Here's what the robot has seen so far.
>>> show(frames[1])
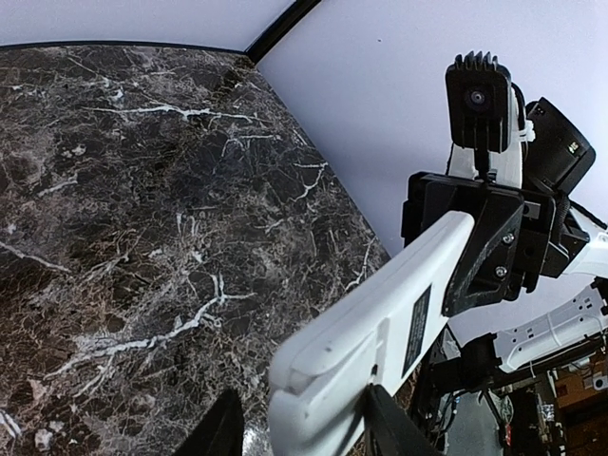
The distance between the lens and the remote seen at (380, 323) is 83 mm.
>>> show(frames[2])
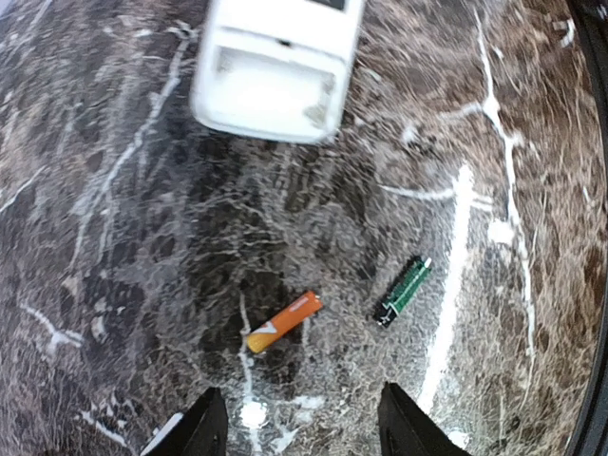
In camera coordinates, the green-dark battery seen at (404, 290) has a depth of 157 mm.
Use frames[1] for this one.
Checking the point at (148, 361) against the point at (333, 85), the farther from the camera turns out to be the point at (333, 85).
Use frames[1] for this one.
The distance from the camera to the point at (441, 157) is 599 mm.
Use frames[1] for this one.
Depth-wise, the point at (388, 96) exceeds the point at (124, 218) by 329 mm.
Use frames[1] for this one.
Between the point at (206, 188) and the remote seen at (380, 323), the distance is 326 mm.
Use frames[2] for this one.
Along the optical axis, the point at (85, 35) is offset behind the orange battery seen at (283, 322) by 59 mm.
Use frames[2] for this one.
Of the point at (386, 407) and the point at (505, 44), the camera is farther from the point at (505, 44).
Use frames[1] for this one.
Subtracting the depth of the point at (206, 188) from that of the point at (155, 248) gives -85 mm.
